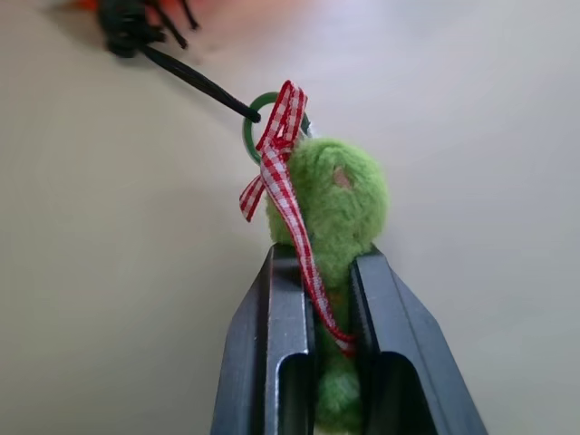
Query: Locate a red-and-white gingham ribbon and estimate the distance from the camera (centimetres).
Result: (282,182), 7.9 cm
